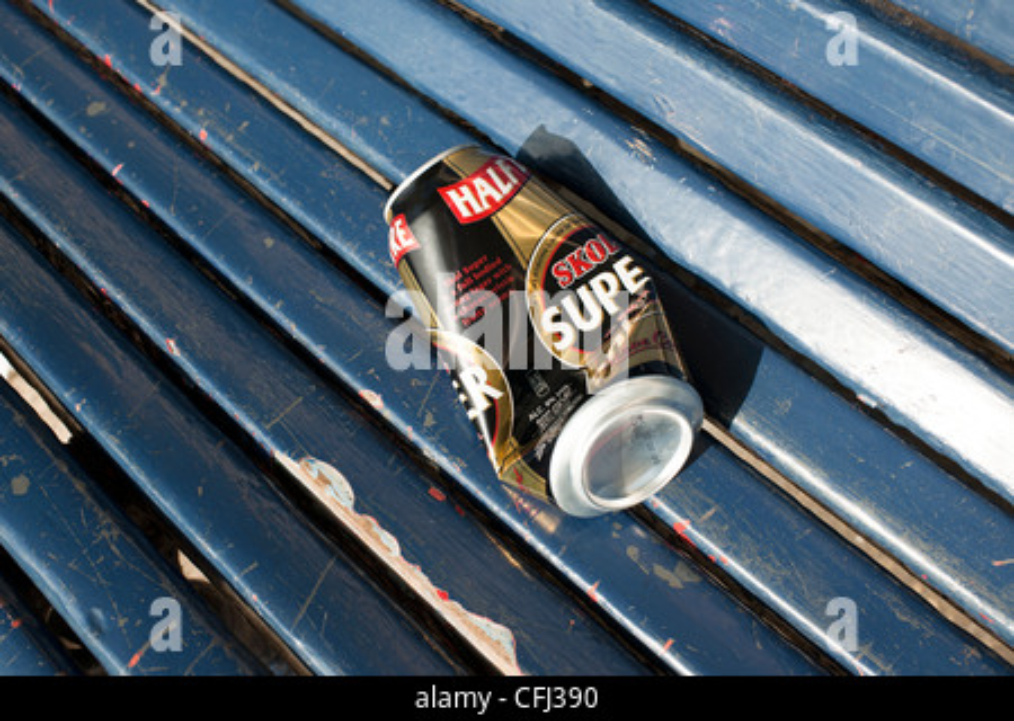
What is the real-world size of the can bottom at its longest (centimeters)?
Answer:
6.7
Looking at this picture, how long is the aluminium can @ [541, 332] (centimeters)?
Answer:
15.0
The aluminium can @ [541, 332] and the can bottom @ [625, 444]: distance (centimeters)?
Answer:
5.7
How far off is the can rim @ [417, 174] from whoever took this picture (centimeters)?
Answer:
36.8
